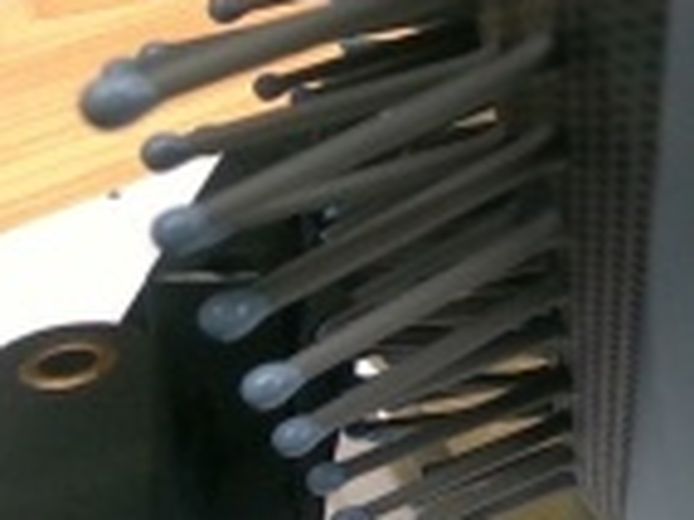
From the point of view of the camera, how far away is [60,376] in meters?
0.08

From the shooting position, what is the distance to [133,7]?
33.8 centimetres

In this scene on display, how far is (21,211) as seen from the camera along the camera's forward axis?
0.30 m

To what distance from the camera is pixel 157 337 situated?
0.09m

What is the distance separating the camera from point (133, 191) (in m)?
0.28

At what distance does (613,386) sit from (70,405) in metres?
0.04

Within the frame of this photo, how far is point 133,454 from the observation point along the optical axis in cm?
7.2

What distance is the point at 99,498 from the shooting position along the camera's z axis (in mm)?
68

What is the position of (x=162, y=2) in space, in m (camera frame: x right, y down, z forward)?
(-0.055, -0.080, 0.339)

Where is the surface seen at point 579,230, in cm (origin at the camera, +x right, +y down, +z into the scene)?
(1.6, -0.2, 7.2)

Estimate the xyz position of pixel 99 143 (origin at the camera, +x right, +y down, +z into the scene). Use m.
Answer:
(-0.068, -0.033, 0.309)

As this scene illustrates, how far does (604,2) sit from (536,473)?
0.05m

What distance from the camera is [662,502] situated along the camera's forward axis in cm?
8.3

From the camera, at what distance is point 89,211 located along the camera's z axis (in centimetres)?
27.5
